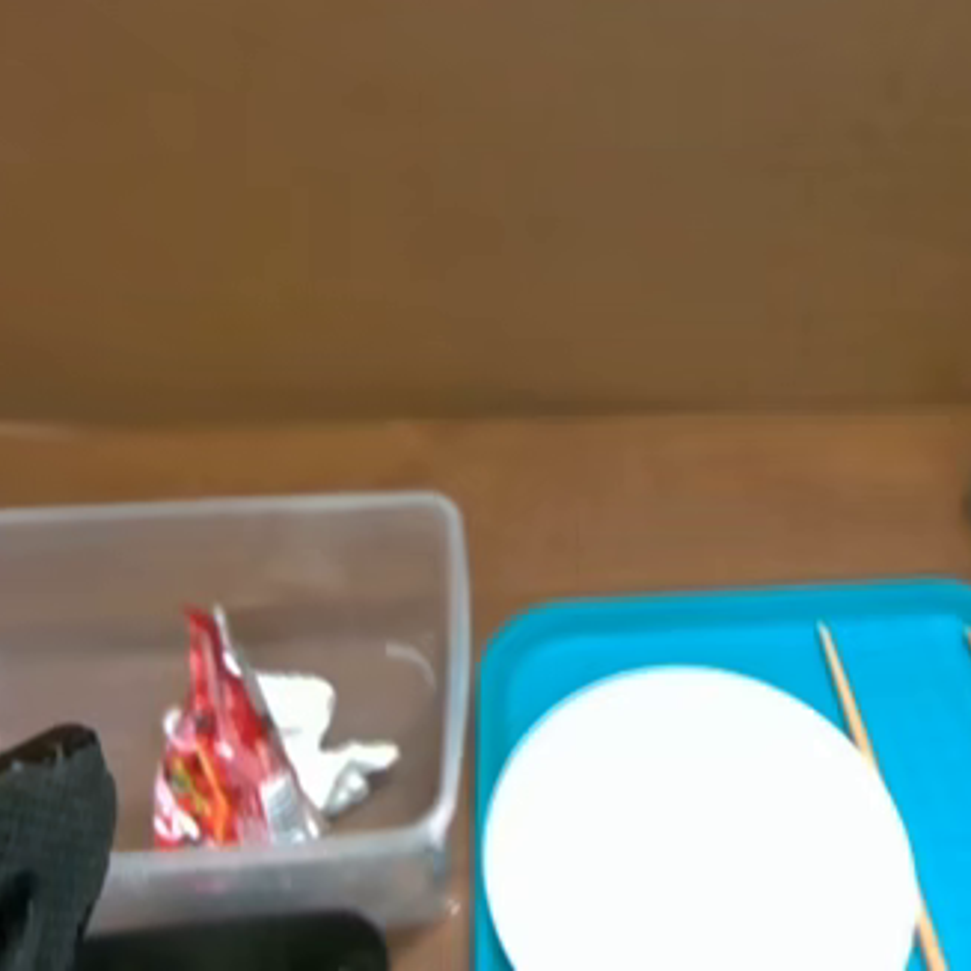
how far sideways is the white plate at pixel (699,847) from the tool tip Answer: My estimate is 0.06 m right.
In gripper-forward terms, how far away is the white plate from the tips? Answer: 0.24 m or so.
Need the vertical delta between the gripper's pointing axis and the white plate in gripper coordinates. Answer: Nudge it 0.29 m down.
